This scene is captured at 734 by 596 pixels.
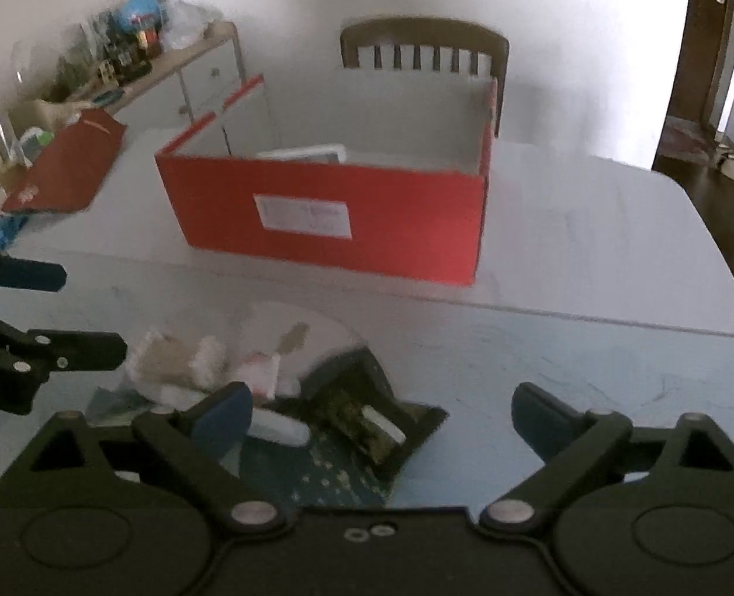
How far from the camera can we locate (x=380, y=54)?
1071 millimetres

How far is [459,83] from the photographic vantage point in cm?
41.3

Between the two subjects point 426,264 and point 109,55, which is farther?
point 109,55

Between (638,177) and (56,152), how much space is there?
0.84 meters

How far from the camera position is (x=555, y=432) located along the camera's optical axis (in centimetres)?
9.8

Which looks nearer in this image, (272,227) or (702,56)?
(272,227)

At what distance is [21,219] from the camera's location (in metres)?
0.49

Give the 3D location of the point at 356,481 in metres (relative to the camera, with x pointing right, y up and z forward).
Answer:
(-0.007, -0.111, 0.248)

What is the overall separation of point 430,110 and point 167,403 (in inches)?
15.38

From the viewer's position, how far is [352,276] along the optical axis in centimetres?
36.9

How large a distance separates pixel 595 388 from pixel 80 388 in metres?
0.40

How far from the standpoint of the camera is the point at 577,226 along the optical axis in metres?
0.39

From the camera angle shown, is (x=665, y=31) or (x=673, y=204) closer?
(x=673, y=204)

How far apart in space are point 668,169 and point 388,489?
7.897 ft

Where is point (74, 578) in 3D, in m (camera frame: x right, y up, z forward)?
(-0.037, -0.035, 0.037)

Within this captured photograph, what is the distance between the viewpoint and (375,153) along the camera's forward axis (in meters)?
0.51

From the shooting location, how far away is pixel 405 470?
0.25m

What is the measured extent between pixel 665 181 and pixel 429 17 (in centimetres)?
82.3

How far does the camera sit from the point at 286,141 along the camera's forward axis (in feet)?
1.74

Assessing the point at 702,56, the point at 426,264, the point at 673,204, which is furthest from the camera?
the point at 702,56

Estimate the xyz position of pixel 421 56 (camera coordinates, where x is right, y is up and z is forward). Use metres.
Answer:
(0.146, 0.664, 1.062)

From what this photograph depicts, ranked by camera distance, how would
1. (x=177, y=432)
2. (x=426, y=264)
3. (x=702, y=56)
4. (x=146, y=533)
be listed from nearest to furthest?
(x=146, y=533)
(x=177, y=432)
(x=426, y=264)
(x=702, y=56)

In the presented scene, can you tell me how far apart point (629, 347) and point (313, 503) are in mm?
255
